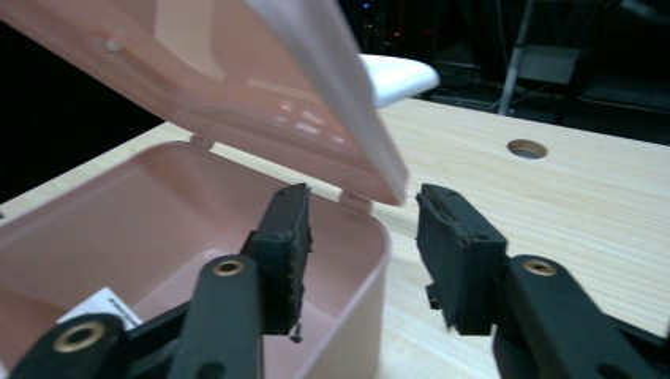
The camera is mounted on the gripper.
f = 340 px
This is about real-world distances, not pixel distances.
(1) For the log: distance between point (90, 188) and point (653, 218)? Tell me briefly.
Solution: The distance is about 20.1 inches.
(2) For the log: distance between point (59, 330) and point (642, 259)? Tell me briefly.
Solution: The distance is about 16.3 inches.
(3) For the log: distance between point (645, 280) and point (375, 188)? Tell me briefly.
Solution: The distance is about 10.8 inches.
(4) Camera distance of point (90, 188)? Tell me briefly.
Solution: 9.7 inches or so.
